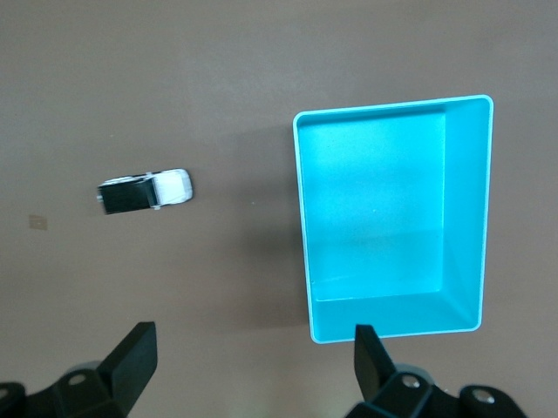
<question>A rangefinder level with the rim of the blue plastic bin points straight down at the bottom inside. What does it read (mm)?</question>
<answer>97 mm.</answer>
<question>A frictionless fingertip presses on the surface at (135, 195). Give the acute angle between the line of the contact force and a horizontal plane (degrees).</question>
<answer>86°.</answer>
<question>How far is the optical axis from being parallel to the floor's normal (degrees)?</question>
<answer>13°.</answer>
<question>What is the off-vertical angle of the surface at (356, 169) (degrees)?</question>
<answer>90°.</answer>
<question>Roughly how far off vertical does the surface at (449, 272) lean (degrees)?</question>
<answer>4°.</answer>
